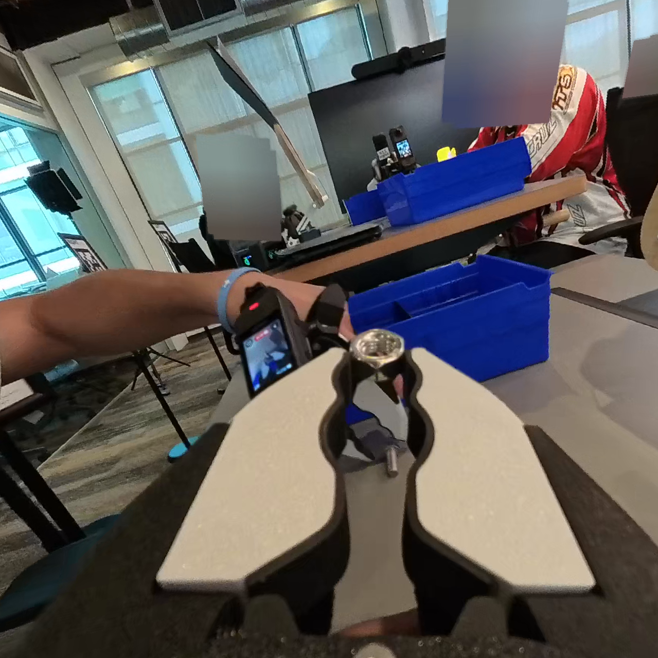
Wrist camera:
Operator: Pixel (325, 142) and the nut seen at (376, 349): distance? Tell me briefly.
Robot: About 156.6 in.
Operator: From this vantage point, how far off is pixel (624, 454)? Tell me briefly.
Robot: Roughly 10.9 in.
Operator: distance from camera to the nut seen at (376, 349)? Tell me briefly.
Robot: The depth is 5.1 in.
Operator: Which is farther away in this picture, pixel (146, 570) or pixel (83, 83)? Tell me briefly.
Robot: My answer is pixel (83, 83).
Operator: depth of pixel (176, 406)
Tell me briefly.
Robot: 126.2 in from the camera.
Operator: Can you tell me whether pixel (457, 354) or pixel (325, 142) is closer to the camera? Tell me briefly.
Robot: Should be pixel (457, 354).
Operator: I want to know how far pixel (456, 365) is from the camera. Tell me briefly.
Robot: It's 17.6 in away.
